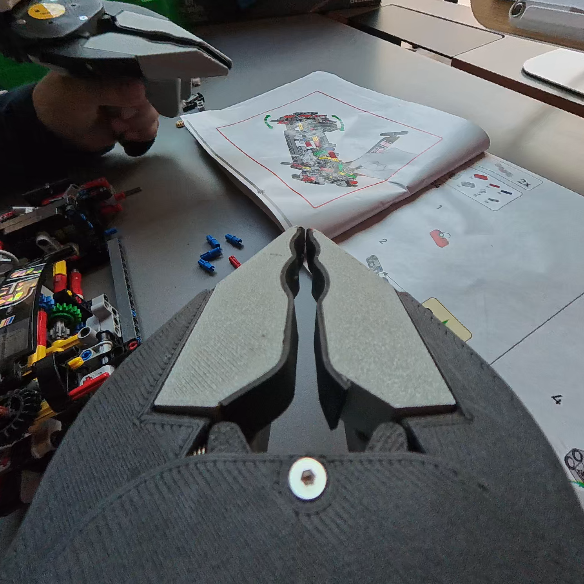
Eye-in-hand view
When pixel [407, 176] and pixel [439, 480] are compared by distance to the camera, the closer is pixel [439, 480].
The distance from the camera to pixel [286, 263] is 0.108 m.
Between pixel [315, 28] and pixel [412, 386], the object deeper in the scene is pixel [315, 28].
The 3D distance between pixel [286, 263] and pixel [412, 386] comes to 0.056 m.
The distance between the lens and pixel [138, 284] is 0.239 m.
